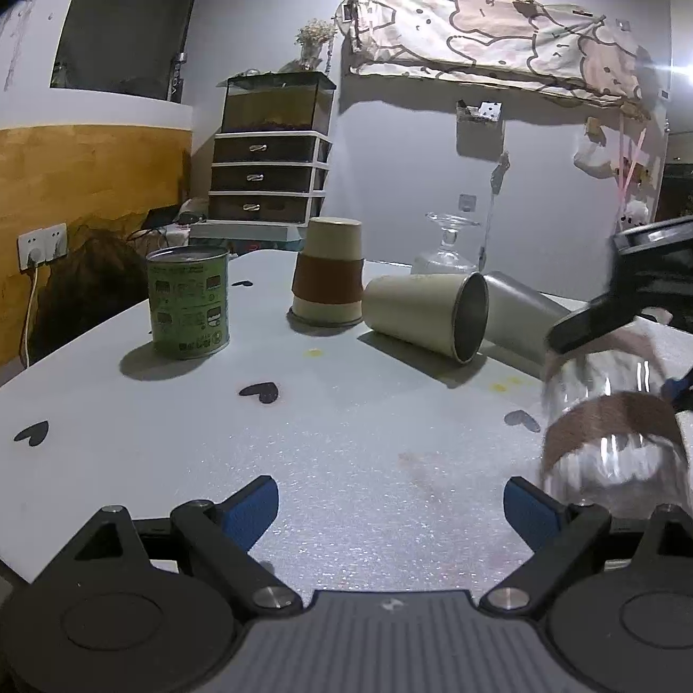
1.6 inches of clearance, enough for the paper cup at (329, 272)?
No.
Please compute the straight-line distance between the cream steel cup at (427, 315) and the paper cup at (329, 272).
About 4.5 inches.
